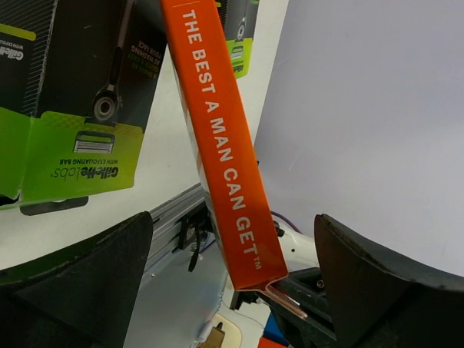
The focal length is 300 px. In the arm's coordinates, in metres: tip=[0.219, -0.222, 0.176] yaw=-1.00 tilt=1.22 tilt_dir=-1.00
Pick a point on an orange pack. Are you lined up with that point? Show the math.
Orange pack: at (217, 124)
Spot straight below the gripper: (62, 161)
Error right in the picture ~ 0.024 m
Error up in the picture ~ 0.034 m
Picture right, in the arm's axes = (cos(yaw), sin(yaw)) = (cos(-1.00), sin(-1.00)) = (0.540, -0.841)
Picture up, in the arm's axes = (-sin(yaw), cos(yaw)) = (0.841, 0.540)
Move = error right * picture right + error up * picture up = 0.024 * (0.540, -0.841) + 0.034 * (0.841, 0.540) = (0.042, -0.002) m
Goal = tip + move = (0.219, -0.222) + (0.042, -0.002) = (0.261, -0.224) m
Distance to move = sqrt(0.042**2 + (-0.002)**2) = 0.042 m
Lined up (within 0.02 m)? 0.042 >= 0.02, so no
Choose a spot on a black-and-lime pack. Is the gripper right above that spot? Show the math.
Black-and-lime pack: at (82, 56)
Spot straight below the gripper: (62, 161)
Error right in the picture ~ 0.040 m
Error up in the picture ~ 0.044 m
Picture right, in the arm's axes = (cos(yaw), sin(yaw)) = (cos(-1.00), sin(-1.00)) = (0.540, -0.841)
Picture up, in the arm's axes = (-sin(yaw), cos(yaw)) = (0.841, 0.540)
Move = error right * picture right + error up * picture up = 0.040 * (0.540, -0.841) + 0.044 * (0.841, 0.540) = (0.059, -0.010) m
Goal = tip + move = (0.219, -0.222) + (0.059, -0.010) = (0.278, -0.232) m
Distance to move = sqrt(0.059**2 + (-0.010)**2) = 0.060 m
Lined up (within 0.02 m)? 0.060 >= 0.02, so no
